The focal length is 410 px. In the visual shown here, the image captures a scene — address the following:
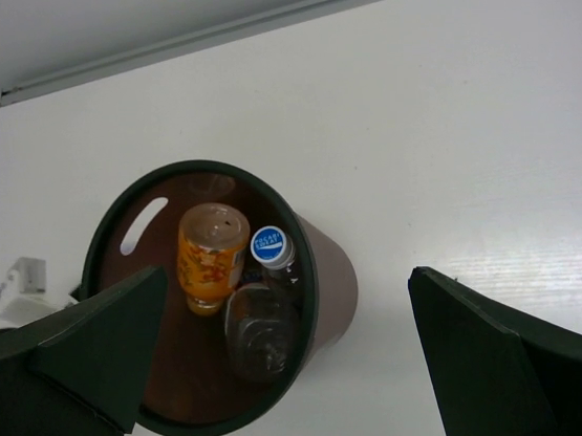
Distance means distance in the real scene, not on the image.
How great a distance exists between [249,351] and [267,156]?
295 mm

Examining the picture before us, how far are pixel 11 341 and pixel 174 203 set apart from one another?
0.284 meters

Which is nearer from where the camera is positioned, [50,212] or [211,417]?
[211,417]

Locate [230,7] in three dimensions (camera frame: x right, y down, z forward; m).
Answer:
(-0.094, -0.325, 0.633)

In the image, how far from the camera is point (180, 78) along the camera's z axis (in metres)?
0.644

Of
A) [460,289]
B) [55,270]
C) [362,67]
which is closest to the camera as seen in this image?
[460,289]

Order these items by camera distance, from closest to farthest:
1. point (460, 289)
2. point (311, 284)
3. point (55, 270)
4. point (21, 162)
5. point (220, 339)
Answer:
point (460, 289), point (311, 284), point (220, 339), point (55, 270), point (21, 162)

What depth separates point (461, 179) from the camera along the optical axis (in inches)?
18.75

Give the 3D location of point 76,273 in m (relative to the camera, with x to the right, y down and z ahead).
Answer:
(-0.341, 0.087, 0.652)

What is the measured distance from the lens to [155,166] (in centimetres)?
63.1

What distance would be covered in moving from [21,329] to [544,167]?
0.500 m

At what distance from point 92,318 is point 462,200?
0.450 meters

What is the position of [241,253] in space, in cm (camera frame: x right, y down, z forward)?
(-4.4, 3.1, 37.1)

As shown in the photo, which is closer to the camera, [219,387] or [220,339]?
[219,387]

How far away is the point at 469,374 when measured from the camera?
10.1 cm

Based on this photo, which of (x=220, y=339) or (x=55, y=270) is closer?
(x=220, y=339)

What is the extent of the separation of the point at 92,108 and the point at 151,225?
0.439 meters

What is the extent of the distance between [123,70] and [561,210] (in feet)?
2.217

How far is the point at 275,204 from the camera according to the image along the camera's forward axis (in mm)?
284

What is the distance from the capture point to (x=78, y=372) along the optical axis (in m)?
0.090

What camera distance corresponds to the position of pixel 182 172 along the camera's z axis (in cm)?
31.5

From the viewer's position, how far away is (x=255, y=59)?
23.75 inches

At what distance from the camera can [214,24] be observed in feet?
2.188
